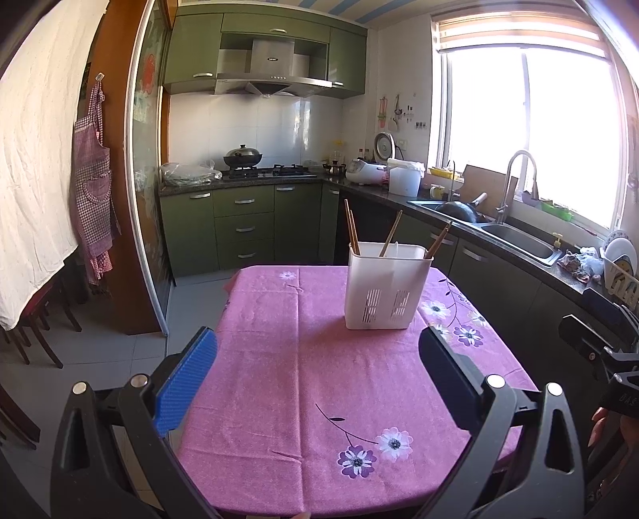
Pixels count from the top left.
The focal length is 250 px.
the spot at (386, 182) distance from viewpoint (m): 1.65
measured distance the spot at (329, 188) to the spot at (386, 182) (m): 0.44
closest to lens, the spot at (448, 82) or the spot at (483, 82): spot at (483, 82)
the spot at (149, 221) camera distance (m): 1.25
sensor-to-spot at (329, 188) distance (m): 1.84
closest between the spot at (364, 428) and the spot at (362, 146): spot at (364, 428)
